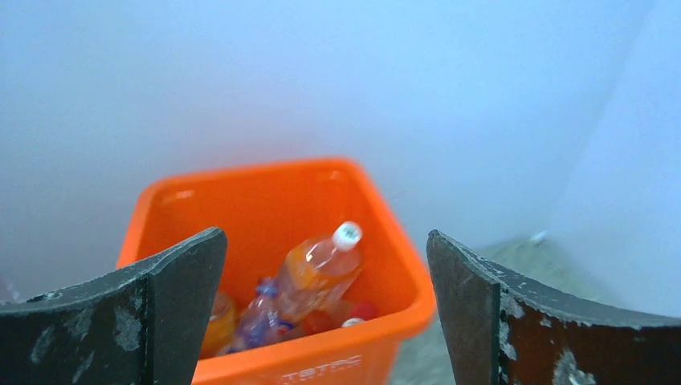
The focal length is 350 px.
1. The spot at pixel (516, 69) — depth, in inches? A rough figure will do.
Roughly 25 in.
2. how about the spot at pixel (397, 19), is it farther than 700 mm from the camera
No
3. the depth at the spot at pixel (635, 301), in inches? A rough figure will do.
Looks like 30 in.
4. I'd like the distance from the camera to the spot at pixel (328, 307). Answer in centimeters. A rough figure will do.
About 45 cm from the camera.
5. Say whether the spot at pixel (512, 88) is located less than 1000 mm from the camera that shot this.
Yes
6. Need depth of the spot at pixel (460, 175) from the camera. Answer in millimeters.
Its depth is about 738 mm.
